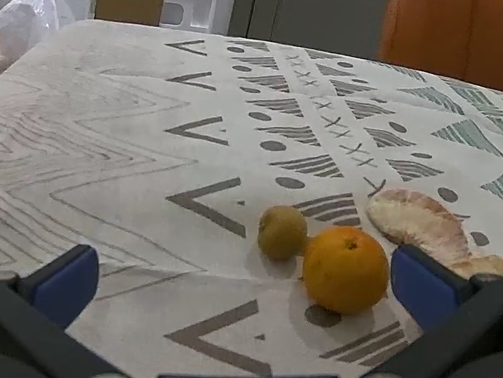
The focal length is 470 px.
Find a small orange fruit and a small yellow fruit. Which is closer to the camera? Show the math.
Small orange fruit: pixel (344, 262), depth: about 19.8 cm
Small yellow fruit: pixel (281, 224), depth: about 22.8 cm
Comparison: 19.8 < 22.8
Closer to the camera: small orange fruit
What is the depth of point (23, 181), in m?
0.24
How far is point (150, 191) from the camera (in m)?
0.25
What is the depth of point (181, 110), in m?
0.34
